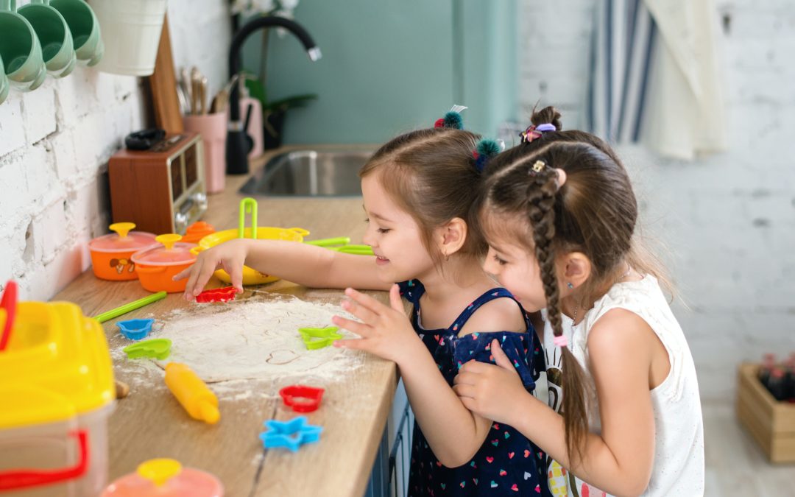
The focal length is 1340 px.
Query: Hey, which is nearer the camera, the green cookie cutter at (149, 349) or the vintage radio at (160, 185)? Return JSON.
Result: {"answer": "green cookie cutter"}
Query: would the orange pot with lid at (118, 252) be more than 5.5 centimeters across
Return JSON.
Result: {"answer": true}
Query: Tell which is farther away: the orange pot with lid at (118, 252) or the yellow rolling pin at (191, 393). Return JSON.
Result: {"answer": "orange pot with lid"}
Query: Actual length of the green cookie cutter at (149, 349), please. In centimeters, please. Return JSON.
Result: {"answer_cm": 6.1}
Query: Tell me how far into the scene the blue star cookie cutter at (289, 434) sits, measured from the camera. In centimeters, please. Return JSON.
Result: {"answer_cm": 154.8}
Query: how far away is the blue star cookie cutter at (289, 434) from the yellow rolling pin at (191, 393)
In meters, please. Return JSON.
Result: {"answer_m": 0.141}
